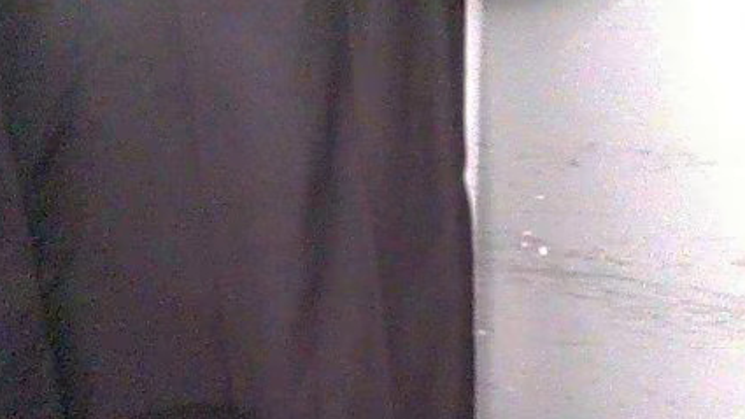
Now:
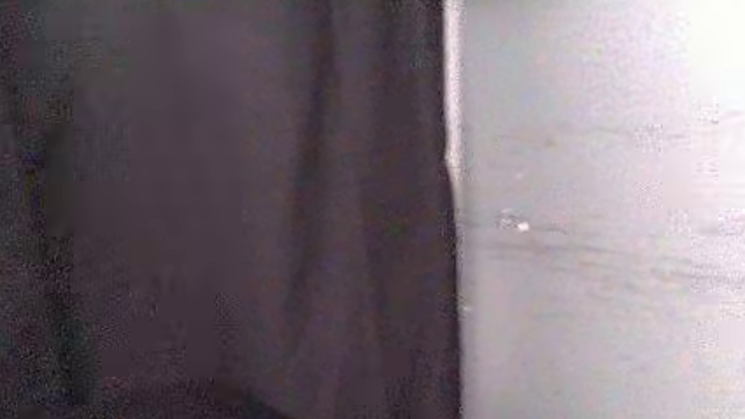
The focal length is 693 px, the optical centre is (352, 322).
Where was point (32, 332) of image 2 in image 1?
[27, 349]
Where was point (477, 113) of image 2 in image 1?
[497, 130]
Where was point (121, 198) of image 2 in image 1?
[124, 212]
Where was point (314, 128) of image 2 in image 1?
[327, 142]
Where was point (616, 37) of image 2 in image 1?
[648, 56]
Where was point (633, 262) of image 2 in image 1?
[660, 291]
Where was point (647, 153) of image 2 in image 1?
[678, 178]
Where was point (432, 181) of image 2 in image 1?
[448, 199]
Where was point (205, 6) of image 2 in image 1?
[217, 13]
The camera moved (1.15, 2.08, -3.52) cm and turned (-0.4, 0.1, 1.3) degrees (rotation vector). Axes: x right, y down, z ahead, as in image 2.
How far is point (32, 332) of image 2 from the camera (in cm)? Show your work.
Match in image 1: (27, 349)
Lens distortion: small
Corrected for the turn = (27, 349) rotated by (0.4, -0.1, -1.3) degrees = (26, 352)
Parallax in y = 352 - 332 = 20 px
Pixels from centre = 352 - 322 = 30 px
Depth = (focal length * move down - pixels from centre * move ahead) / parallax = (693 * 2.08 - 30 * (-3.52)) / 20 = (1441.44 - (-105.6)) / 20 = 1547.04 / 20 = 77.4 cm
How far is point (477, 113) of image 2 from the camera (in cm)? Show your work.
Match in image 1: (497, 130)
Lens distortion: small
Corrected for the turn = (497, 130) rotated by (0.4, -0.1, -1.3) degrees = (492, 122)
Parallax in x = 492 - 477 = 15 px
Pixels from centre = 492 - 352 = 140 px
Depth = (focal length * move right - pixels from centre * move ahead) / parallax = (693 * 1.15 - 140 * (-3.52)) / 15 = (796.95 - (-492.8)) / 15 = 1289.75 / 15 = 86.0 cm
